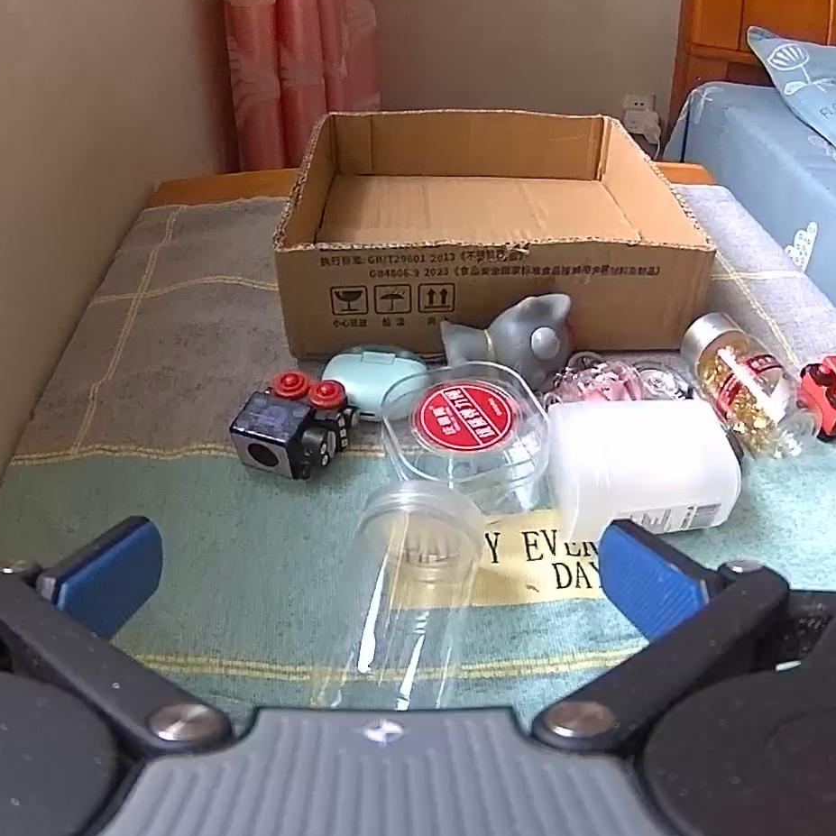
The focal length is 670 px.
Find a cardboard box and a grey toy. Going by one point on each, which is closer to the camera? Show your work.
Cardboard box: at (417, 221), depth: about 50.5 cm
Grey toy: at (527, 339), depth: about 34.4 cm
Depths: 34.4 < 50.5
Closer: grey toy
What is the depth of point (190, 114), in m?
0.737
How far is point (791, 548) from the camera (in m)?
0.278
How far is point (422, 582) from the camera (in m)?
0.285
